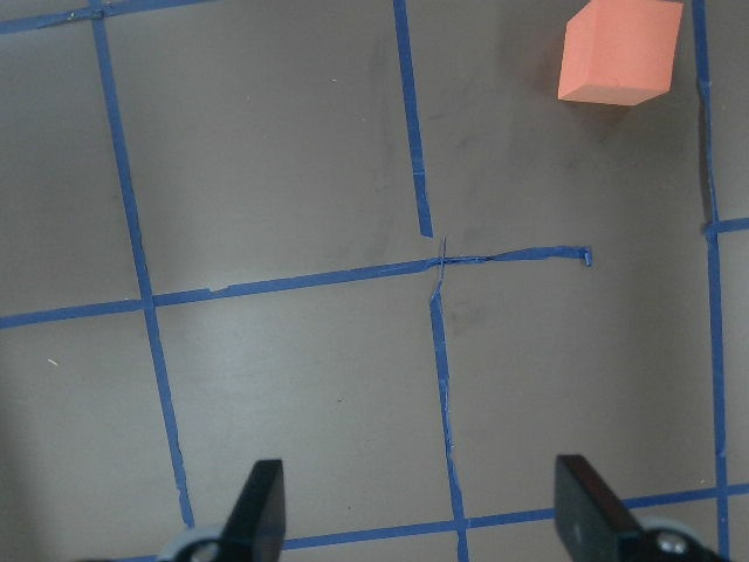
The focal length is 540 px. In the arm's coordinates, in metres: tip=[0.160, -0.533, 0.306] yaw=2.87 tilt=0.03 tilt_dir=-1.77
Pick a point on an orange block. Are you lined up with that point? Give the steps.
Orange block: at (620, 41)
Where the gripper would land: (395, 324)
Offset right in the image ≈ 0.162 m
Offset up in the image ≈ 0.207 m
Image right, in the arm's axes = (cos(yaw), sin(yaw)) = (cos(2.87), sin(2.87)) = (-0.963, 0.268)
Image up, in the arm's axes = (-sin(yaw), cos(yaw)) = (-0.268, -0.963)
Move = offset right × image right + offset up × image up = 0.162 × (-0.963, 0.268) + 0.207 × (-0.268, -0.963) = (-0.211, -0.156) m
New position = tip + move = (0.160, -0.533) + (-0.211, -0.156) = (-0.051, -0.689) m
Distance to move = √((-0.211)² + (-0.156)²) = 0.262 m
Lined up (within 0.02 m)? 0.262 ≥ 0.02, so no
